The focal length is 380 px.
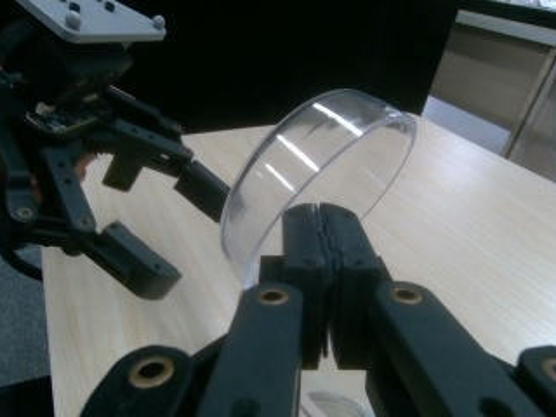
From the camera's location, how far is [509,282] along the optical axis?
325mm

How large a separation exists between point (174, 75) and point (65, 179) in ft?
2.274

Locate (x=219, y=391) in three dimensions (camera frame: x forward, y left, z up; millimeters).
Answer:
(47, 7, -23)

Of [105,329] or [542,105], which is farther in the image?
[542,105]

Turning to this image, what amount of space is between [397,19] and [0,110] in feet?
3.709

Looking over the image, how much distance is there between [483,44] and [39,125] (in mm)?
1904

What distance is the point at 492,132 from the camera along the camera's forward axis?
169.0 centimetres

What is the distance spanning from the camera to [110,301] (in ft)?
0.879

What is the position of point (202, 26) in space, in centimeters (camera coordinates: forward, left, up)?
(78.1, 15.6, 37.6)

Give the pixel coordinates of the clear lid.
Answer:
(313, 183)

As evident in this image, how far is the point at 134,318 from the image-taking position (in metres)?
0.258

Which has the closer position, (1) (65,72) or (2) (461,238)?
(1) (65,72)

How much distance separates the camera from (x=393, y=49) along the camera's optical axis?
3.696ft

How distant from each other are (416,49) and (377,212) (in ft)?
3.229

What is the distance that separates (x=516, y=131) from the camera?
1576mm

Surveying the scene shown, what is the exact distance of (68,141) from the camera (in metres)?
0.193

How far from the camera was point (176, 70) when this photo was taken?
0.798 meters

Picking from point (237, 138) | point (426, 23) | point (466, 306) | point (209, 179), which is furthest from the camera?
point (426, 23)
